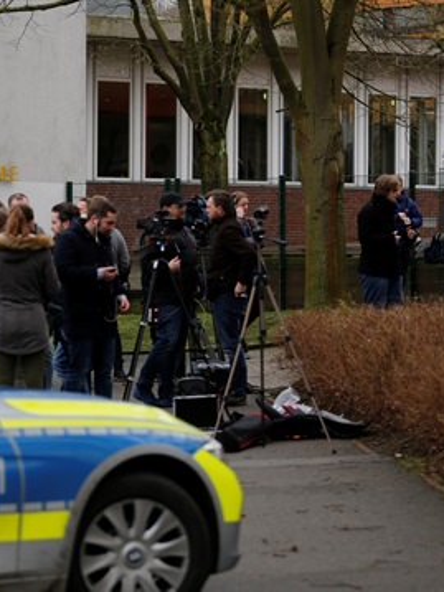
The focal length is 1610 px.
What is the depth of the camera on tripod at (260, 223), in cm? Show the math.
Edges: (263, 205), (257, 241)
True size ≈ 28.3 cm
Apparent size = √((263 - 257)² + (241 - 205)²) = 36 px
Depth = focal length · true size / apparent size = 1610 · 28.3 / 36 = 1265.6 cm
